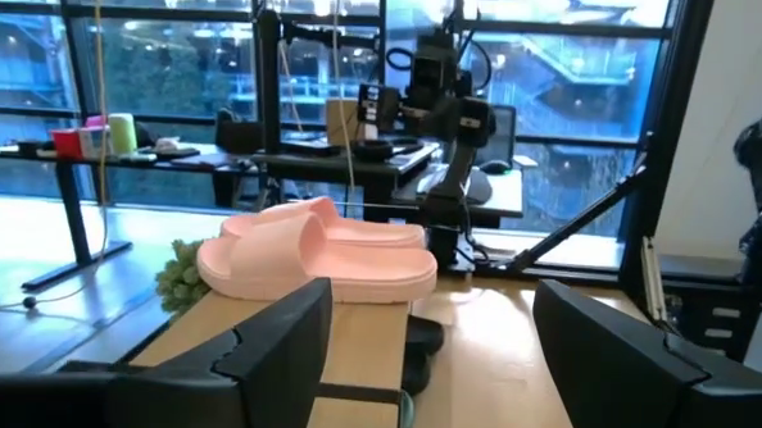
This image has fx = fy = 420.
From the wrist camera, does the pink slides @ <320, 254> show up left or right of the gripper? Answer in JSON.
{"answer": "left"}

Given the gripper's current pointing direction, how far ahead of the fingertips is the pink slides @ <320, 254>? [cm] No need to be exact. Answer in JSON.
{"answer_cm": 31}

